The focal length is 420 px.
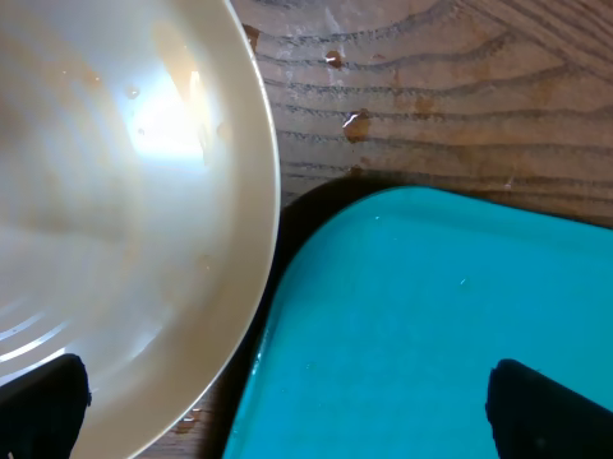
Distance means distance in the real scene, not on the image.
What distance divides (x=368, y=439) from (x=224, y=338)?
0.114 meters

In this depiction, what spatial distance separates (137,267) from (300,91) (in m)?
0.079

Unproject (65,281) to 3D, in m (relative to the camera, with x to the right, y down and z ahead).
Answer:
(-0.078, 0.017, 0.130)

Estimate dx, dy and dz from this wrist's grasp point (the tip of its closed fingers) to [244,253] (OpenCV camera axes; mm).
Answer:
(-14, -27, 35)

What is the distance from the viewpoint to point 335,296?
16.8cm

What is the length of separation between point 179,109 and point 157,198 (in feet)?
0.094

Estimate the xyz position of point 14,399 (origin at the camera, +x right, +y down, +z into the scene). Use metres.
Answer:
(-0.051, 0.030, 0.069)

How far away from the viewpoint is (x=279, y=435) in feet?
0.600

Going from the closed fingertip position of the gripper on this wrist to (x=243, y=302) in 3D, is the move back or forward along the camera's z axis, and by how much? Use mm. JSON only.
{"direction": "forward", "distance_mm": 34}

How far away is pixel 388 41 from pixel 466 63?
0.111 ft

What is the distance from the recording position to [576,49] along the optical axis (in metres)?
0.170

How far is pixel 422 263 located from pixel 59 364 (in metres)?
0.138

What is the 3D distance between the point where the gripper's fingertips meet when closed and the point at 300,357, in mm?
80

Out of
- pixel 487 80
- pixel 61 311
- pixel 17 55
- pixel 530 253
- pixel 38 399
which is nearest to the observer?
pixel 38 399

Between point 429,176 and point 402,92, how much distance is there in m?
0.036

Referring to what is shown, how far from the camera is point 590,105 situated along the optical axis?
18.2 cm

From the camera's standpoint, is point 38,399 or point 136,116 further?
point 136,116

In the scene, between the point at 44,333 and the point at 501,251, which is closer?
the point at 44,333

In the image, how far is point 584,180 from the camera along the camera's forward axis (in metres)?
0.197

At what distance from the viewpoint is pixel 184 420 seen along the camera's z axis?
0.547 feet

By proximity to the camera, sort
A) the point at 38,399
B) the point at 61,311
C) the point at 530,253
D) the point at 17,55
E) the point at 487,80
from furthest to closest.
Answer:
1. the point at 530,253
2. the point at 487,80
3. the point at 61,311
4. the point at 17,55
5. the point at 38,399

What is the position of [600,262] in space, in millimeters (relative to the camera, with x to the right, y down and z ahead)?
(150, 17, 217)

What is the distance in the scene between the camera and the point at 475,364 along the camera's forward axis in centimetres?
21.1

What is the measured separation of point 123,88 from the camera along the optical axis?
11.7cm

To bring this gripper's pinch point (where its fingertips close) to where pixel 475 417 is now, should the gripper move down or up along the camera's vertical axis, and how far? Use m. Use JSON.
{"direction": "down", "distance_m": 0.068}

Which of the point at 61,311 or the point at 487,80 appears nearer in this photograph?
the point at 61,311

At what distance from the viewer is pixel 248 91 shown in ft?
0.389
